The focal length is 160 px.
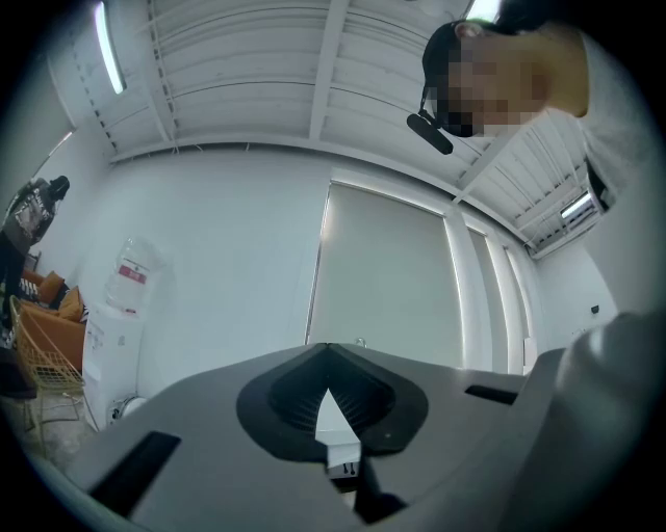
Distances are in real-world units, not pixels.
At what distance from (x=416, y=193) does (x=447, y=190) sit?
45.9cm

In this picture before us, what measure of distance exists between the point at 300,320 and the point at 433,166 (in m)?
2.16

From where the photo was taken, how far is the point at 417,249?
1.46m

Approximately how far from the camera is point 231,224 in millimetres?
987

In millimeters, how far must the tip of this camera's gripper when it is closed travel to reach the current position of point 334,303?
1000

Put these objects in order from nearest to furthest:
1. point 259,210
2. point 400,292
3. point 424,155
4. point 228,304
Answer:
point 228,304
point 259,210
point 400,292
point 424,155

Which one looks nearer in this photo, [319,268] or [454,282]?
[319,268]

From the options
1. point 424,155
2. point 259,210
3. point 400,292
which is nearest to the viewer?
point 259,210

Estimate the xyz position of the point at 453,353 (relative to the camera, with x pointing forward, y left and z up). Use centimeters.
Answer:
(111.0, -111.0, -79.5)

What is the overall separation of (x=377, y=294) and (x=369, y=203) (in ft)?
3.20

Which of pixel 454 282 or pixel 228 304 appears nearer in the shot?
pixel 228 304

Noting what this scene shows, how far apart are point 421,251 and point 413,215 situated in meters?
0.49

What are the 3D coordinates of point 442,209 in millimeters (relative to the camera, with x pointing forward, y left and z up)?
(1707, -1434, 745)

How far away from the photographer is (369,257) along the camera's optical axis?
1299 millimetres

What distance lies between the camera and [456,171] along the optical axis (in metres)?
1.49

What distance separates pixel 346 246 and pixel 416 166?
1389 mm

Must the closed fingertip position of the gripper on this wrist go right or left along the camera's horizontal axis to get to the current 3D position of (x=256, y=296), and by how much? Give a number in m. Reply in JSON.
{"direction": "left", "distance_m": 0.436}

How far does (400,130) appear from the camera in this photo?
4.002 ft

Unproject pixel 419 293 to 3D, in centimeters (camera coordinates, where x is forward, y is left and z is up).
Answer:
(127.0, -78.2, -23.6)

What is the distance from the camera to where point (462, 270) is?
1.44 m

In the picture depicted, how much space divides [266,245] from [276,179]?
2.286 feet

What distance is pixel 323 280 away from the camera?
1141mm

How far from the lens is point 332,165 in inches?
57.34

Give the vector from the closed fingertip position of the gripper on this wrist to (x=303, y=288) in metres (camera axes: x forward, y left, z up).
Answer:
(0.807, 0.174, -0.074)

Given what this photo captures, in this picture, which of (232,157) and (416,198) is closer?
(232,157)

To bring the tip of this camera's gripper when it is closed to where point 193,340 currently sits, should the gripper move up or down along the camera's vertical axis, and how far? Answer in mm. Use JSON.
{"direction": "down", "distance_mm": 360}

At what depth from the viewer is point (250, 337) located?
0.75m
